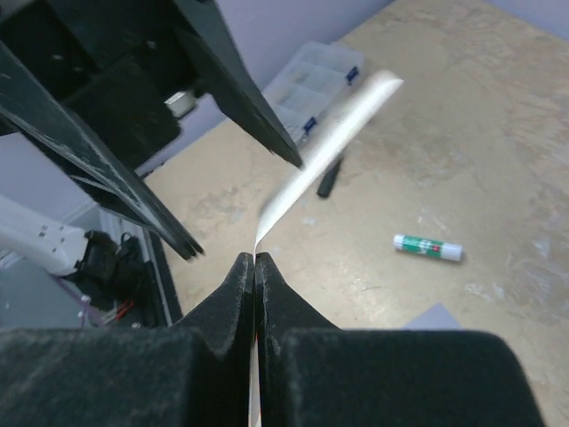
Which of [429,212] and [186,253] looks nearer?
[186,253]

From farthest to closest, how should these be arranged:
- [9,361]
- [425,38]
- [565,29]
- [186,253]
1. [425,38]
2. [565,29]
3. [186,253]
4. [9,361]

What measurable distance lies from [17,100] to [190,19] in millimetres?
74

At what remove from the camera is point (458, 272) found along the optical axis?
484 millimetres

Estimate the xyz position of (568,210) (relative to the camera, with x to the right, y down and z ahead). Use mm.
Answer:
(333, -4, 472)

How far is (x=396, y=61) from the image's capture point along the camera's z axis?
69.4 centimetres

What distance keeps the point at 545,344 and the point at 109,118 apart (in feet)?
1.527

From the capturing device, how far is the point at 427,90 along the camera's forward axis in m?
0.637

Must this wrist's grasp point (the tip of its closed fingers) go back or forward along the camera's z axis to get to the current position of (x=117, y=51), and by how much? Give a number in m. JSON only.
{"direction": "forward", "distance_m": 0.022}

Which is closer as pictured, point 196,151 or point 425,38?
point 425,38

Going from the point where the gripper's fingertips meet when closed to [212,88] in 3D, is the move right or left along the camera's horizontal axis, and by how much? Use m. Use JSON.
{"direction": "left", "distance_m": 0.024}

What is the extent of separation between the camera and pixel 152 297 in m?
0.637

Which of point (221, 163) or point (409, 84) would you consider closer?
point (409, 84)

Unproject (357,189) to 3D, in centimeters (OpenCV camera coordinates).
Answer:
(11.0, -3.6, 59.6)

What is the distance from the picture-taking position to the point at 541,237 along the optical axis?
1.538 ft

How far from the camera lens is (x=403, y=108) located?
63.9cm

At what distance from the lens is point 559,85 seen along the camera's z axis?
1.819 ft

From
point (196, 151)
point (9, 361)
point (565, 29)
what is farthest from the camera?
point (196, 151)

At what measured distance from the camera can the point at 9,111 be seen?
0.449 feet

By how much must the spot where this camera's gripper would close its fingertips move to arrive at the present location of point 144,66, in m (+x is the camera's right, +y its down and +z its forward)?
(-0.056, -0.099, 0.034)

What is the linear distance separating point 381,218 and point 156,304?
385 millimetres

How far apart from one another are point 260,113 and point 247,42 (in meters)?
0.663

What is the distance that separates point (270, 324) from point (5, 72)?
135 mm

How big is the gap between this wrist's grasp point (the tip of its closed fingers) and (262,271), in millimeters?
22

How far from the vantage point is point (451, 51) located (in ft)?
2.153

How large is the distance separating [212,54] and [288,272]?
17.56 inches

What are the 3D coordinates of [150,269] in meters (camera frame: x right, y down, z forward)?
(-0.238, 0.099, 0.670)
